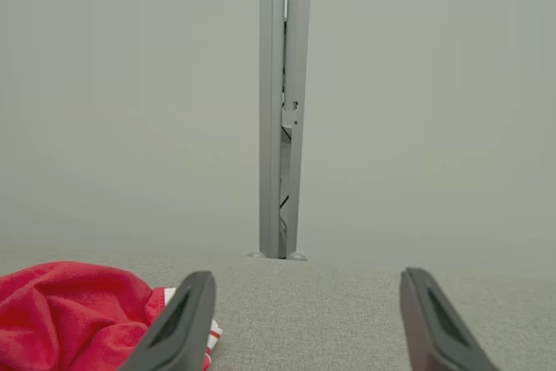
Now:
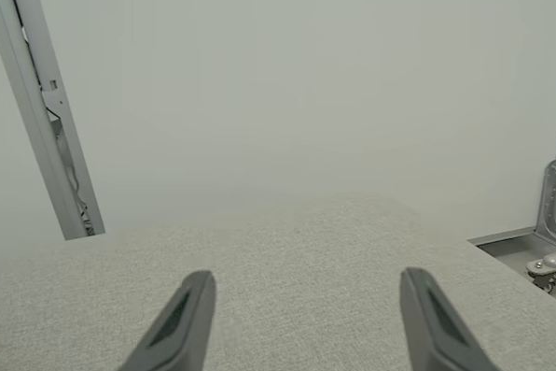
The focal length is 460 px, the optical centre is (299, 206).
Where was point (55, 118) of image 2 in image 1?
[287, 132]
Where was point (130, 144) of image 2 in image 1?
[339, 171]
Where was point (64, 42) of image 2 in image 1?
[309, 65]
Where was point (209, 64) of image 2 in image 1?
[440, 110]
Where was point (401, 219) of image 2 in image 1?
out of view
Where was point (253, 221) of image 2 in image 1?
[475, 296]
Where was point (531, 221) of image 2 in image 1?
out of view
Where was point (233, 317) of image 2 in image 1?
out of view
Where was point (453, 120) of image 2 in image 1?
out of view
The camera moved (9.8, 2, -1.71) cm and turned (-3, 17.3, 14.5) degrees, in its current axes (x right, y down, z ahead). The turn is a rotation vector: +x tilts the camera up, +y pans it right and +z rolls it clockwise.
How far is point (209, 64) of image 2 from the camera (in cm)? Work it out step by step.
Match in image 1: (440, 110)
Lens distortion: small
With the camera's turn undone = (440, 110) rotated by (3, -17.3, -14.5) degrees = (269, 74)
Parallax in x = 269 - 209 = 60 px
Pixels from centre = 269 - 299 = -30 px
Depth = (focal length · move right - pixels from centre · move ahead) / parallax = (460 · 9.8 - (-30) · (-1.71)) / 60 = (4508 - 51.3) / 60 = 4456.7 / 60 = 74.3 cm
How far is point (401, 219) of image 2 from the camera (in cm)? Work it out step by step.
Match in image 1: out of view, so can't triangulate
Estimated depth ≈ 51.4 cm
